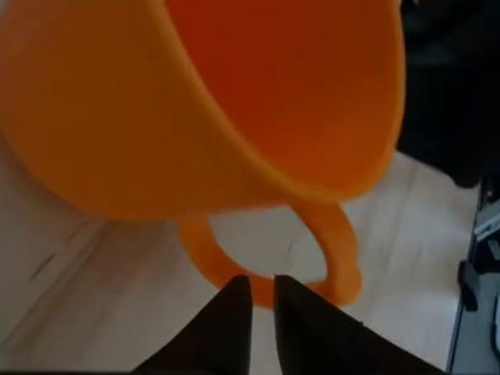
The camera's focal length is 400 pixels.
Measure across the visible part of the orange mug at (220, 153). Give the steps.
Actual size ≈ 10.8 cm
Endpoints: (17, 153), (391, 153)
Size in the image = 391 − 17 = 374 px
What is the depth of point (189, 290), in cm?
16.9
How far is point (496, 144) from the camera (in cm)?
13.7
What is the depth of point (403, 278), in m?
0.315
